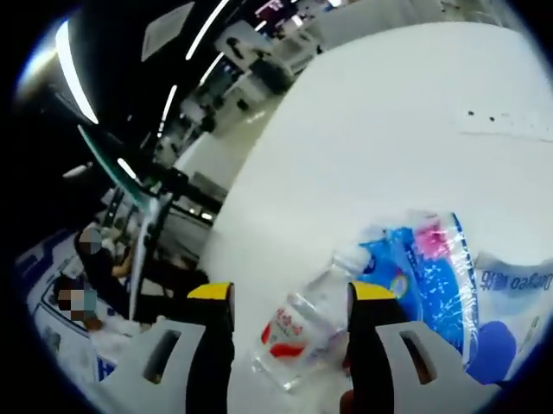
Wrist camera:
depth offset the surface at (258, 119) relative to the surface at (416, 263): 2916 mm
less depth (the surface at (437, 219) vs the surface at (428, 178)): The surface at (437, 219)
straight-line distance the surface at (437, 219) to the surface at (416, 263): 53 mm
